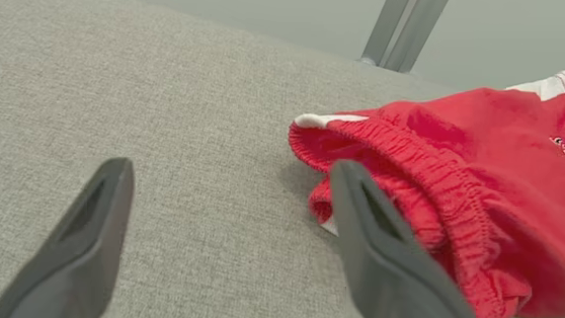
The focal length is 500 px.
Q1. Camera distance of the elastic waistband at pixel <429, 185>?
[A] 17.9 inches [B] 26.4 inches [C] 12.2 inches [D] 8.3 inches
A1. D

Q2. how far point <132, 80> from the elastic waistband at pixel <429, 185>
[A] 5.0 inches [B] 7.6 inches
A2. B

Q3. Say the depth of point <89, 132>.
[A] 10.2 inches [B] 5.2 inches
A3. A

